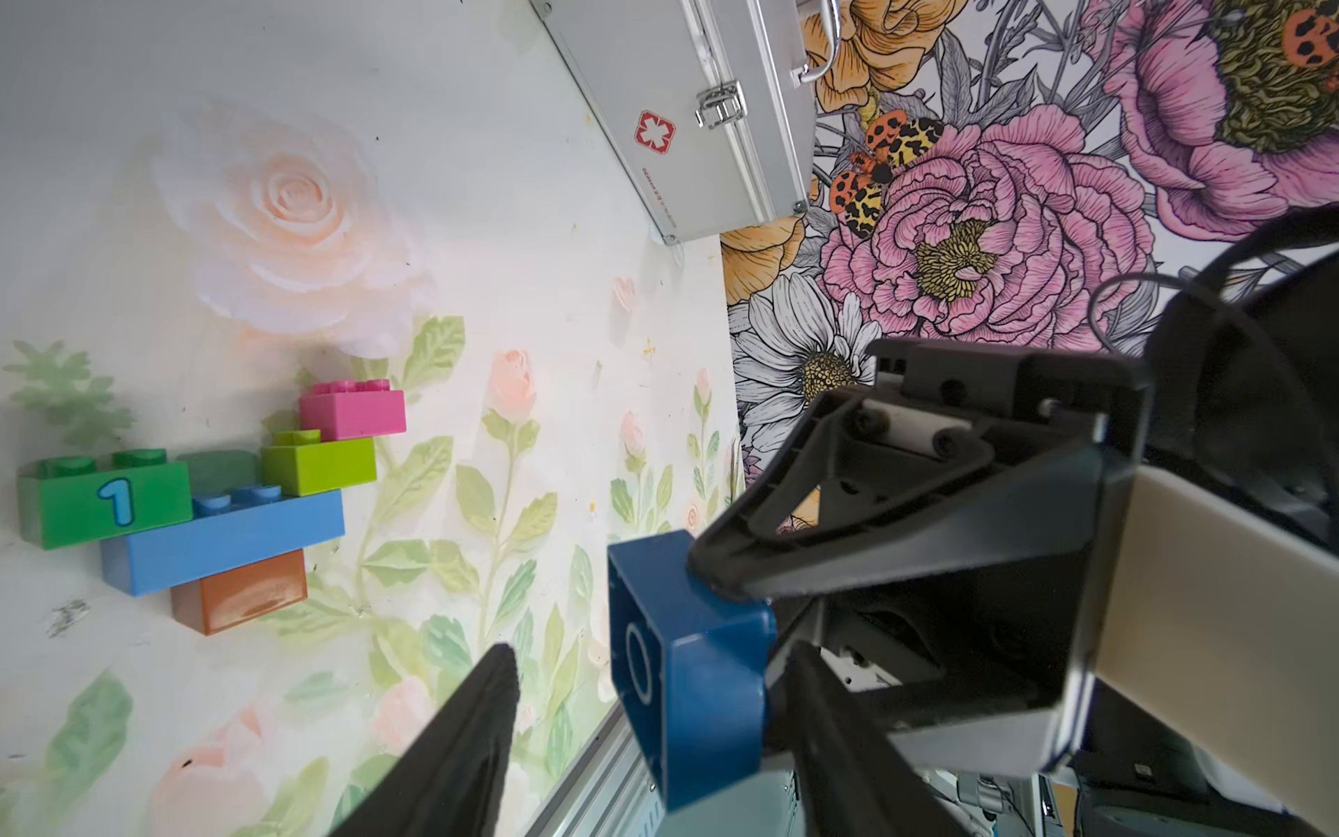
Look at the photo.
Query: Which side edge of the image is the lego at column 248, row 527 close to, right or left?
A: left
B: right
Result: A
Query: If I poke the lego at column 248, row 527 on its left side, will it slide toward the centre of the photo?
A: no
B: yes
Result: B
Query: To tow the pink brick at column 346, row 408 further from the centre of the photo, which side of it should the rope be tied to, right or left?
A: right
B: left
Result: B
